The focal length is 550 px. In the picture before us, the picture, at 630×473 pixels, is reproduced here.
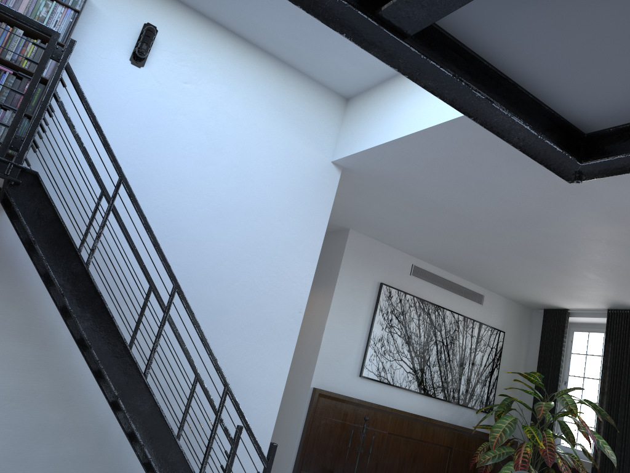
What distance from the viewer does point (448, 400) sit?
7853 millimetres

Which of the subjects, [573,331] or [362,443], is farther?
[573,331]

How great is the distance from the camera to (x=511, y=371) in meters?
8.68

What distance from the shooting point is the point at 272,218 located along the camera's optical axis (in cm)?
489

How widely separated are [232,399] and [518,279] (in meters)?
5.20

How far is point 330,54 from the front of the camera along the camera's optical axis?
15.8 ft

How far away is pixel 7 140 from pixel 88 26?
5.24 feet

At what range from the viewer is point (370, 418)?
7.10 metres

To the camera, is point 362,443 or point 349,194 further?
point 362,443

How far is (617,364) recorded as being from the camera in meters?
7.42

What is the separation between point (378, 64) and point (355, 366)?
4.04 meters

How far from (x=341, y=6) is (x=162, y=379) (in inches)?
153

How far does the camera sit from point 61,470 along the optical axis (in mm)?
3790

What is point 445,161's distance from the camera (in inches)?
183

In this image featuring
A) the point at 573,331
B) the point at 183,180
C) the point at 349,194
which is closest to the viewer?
the point at 183,180

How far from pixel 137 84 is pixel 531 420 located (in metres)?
7.43

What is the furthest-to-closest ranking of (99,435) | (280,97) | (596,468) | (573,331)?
(573,331)
(596,468)
(280,97)
(99,435)

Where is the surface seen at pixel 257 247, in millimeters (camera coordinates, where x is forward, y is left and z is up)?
(4777, 504, -291)

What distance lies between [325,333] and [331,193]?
7.84 feet

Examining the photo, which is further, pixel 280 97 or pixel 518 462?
pixel 518 462

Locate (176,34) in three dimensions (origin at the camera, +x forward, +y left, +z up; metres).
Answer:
(4.60, 1.17, 1.52)

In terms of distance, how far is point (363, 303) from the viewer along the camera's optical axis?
7.30 meters

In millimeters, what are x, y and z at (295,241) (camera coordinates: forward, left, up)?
(4986, 183, -248)
